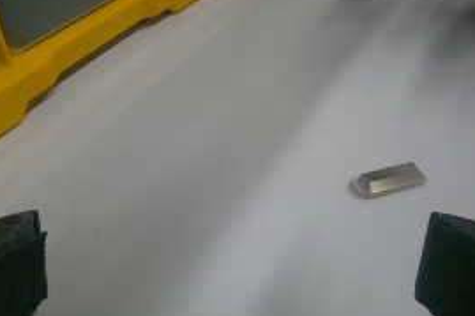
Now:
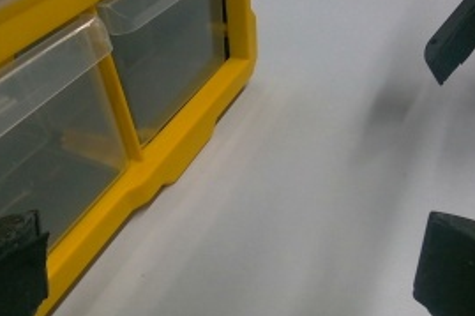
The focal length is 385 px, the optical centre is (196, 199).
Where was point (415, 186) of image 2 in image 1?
[366, 49]
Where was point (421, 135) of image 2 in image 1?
[378, 20]
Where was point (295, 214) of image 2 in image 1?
[272, 51]
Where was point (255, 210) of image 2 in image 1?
[241, 43]
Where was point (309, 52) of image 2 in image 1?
out of view
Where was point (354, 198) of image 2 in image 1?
[318, 49]
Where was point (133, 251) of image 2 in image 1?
[139, 51]
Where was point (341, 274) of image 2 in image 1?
[299, 89]
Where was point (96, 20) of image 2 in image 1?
out of view
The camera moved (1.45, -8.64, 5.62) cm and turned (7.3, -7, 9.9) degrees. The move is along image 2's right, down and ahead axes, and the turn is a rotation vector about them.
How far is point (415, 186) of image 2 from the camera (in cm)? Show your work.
In image 1: (366, 49)
Lens distortion: small
Corrected for the turn = (366, 49) rotated by (-7.3, 7, -9.9) degrees = (391, 65)
Shift in y = 65 − 186 = -121 px
Pixels from centre = 65 − 199 = -134 px
Depth = (focal length × move down − pixels from centre × move ahead) / shift = (385 × (-8.64) − (-134) × 5.62) / (-121) = (-3326.4 − (-753.08)) / (-121) = -2573.32 / (-121) = 21.3 cm
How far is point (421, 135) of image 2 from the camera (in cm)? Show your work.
In image 1: (378, 20)
Lens distortion: small
Corrected for the turn = (378, 20) rotated by (-7.3, 7, -9.9) degrees = (396, 35)
Shift in y = 35 − 135 = -100 px
Pixels from centre = 35 − 199 = -164 px
Depth = (focal length × move down − pixels from centre × move ahead) / shift = (385 × (-8.64) − (-164) × 5.62) / (-100) = (-3326.4 − (-921.68)) / (-100) = -2404.72 / (-100) = 24.0 cm
